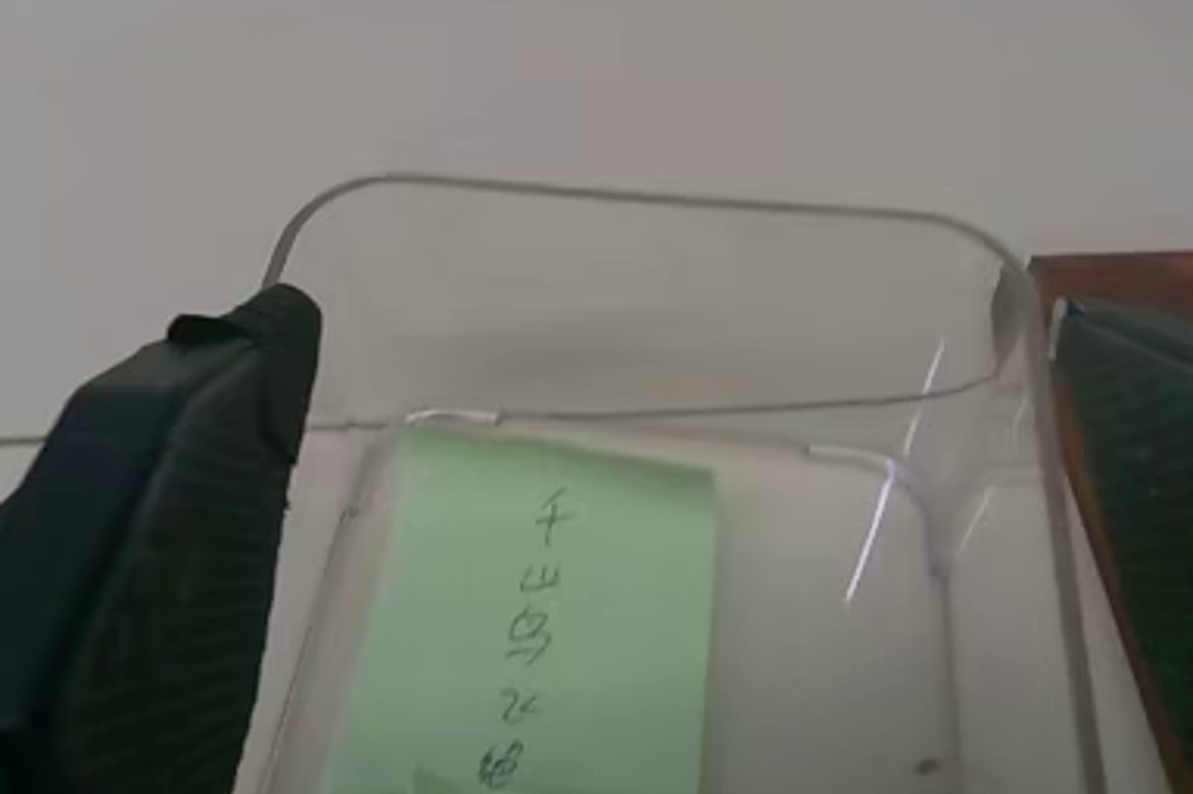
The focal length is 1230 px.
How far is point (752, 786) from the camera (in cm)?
17.0
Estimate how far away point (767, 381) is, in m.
0.21
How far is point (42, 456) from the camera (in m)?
0.07
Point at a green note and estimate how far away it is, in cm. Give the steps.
Location: (534, 655)
Edges: (350, 694), (700, 755)
Span in the image = sqrt((700 - 350)^2 + (755 - 694)^2) = 355 px
Real span ≈ 5.1 cm
Distance from the camera = focal length * real span / span in the image = 1230 * 5.1 / 355 = 17.7 cm
